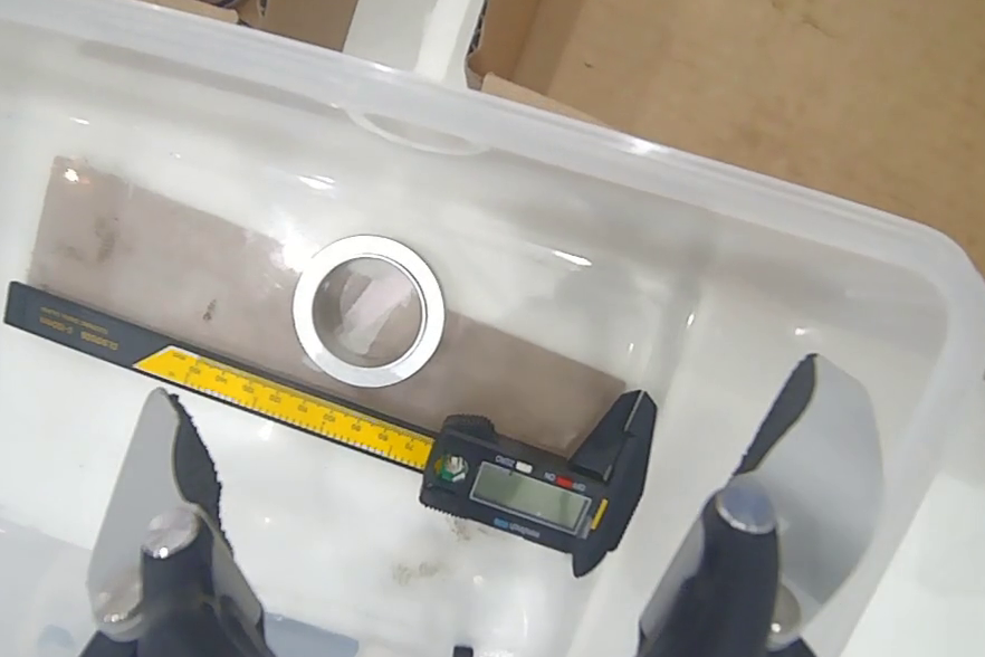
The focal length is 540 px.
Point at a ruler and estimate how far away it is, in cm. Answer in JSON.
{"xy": [85, 329], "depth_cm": 18.3}
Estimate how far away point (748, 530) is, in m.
0.077
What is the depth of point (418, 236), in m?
0.182
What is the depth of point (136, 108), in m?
0.172
